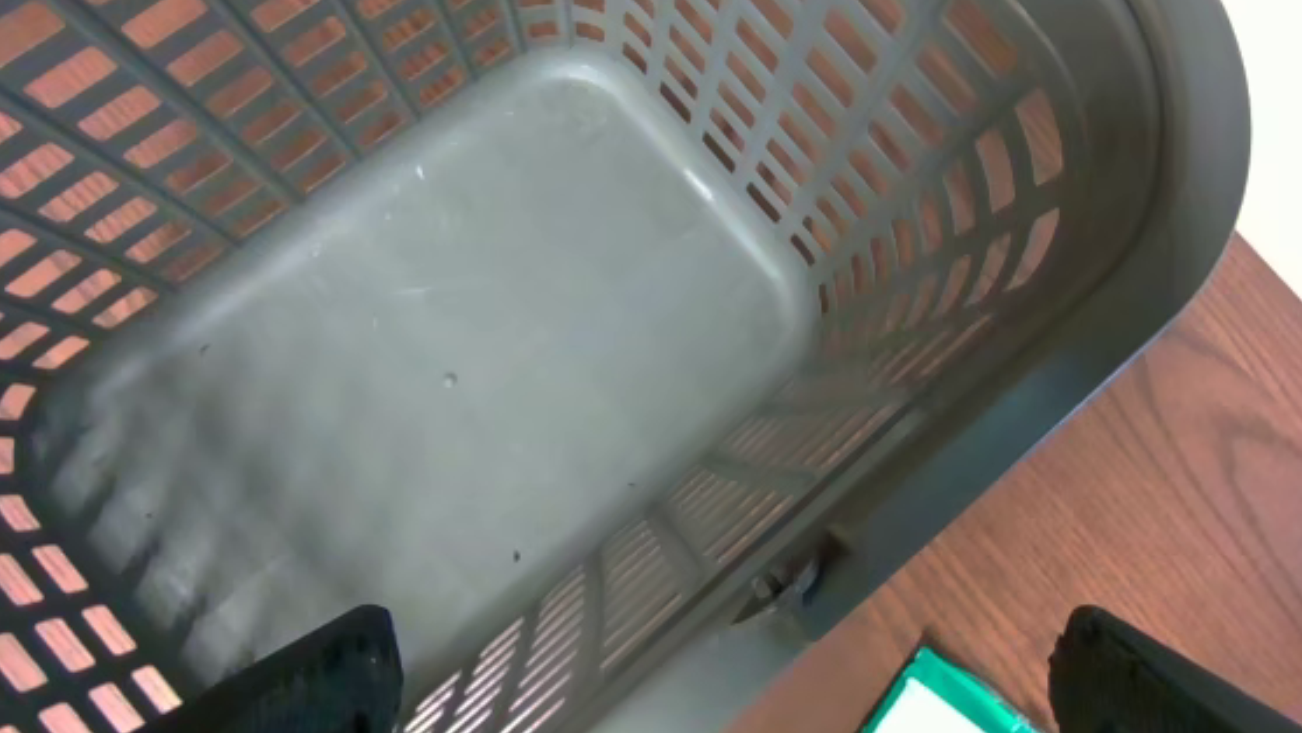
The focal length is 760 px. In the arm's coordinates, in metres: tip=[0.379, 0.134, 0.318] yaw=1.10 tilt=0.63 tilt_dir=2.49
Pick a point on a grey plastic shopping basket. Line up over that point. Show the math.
Grey plastic shopping basket: at (509, 260)
Where the gripper would land: (643, 537)
Gap right in the image ≈ -0.077 m
Gap up in the image ≈ 0.149 m
Image right, in the arm's axes = (cos(yaw), sin(yaw)) = (cos(1.10), sin(1.10)) = (0.454, 0.891)
Image up, in the arm's axes = (-sin(yaw), cos(yaw)) = (-0.891, 0.454)
Move = gap right · image right + gap up · image up = -0.077 · (0.454, 0.891) + 0.149 · (-0.891, 0.454) = (-0.168, -0.001) m
New position = tip + move = (0.379, 0.134) + (-0.168, -0.001) = (0.211, 0.133) m
Distance to move = √((-0.168)² + (-0.001)²) = 0.168 m
Lined up to begin with (within 0.02 m)? 0.168 ≥ 0.02, so no
